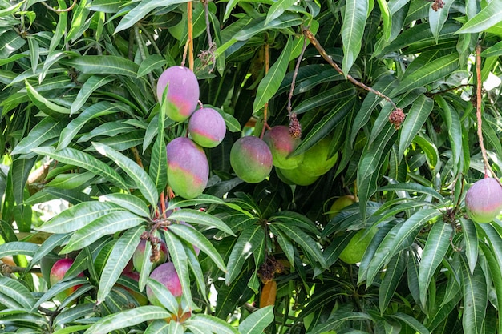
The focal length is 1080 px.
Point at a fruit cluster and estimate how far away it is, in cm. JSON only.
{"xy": [200, 131], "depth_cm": 187.0}
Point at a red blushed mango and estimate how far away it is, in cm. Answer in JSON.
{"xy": [187, 167], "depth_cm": 184.3}
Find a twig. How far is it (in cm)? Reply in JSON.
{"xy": [479, 108], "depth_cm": 193.9}
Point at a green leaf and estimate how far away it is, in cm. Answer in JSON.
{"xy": [82, 162], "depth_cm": 177.5}
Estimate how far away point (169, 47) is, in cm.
245.2
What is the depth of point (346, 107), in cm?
226.6
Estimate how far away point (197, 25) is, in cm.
210.6
